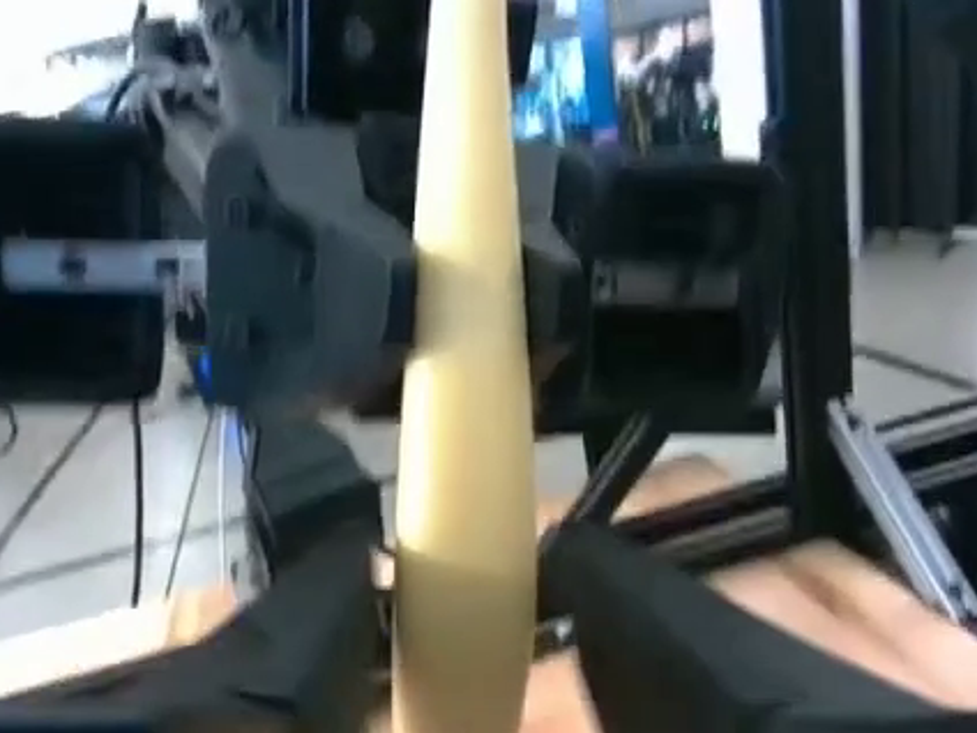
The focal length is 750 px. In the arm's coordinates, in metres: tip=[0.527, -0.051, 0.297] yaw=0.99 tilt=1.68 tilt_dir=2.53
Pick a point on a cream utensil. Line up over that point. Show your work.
Cream utensil: at (464, 300)
Where the gripper would land: (472, 551)
Offset right in the image ≈ 0.006 m
Offset up in the image ≈ -0.003 m
Image right, in the arm's axes = (cos(yaw), sin(yaw)) = (cos(0.99), sin(0.99)) = (0.549, 0.836)
Image up, in the arm's axes = (-sin(yaw), cos(yaw)) = (-0.836, 0.549)
Move = offset right × image right + offset up × image up = 0.006 × (0.549, 0.836) + (-0.003) × (-0.836, 0.549) = (0.006, 0.003) m
New position = tip + move = (0.527, -0.051) + (0.006, 0.003) = (0.533, -0.048) m
Length of the move = √(0.006² + 0.003²) = 0.007 m
Lined up to begin with (within 0.02 m)? 0.007 < 0.02, so yes
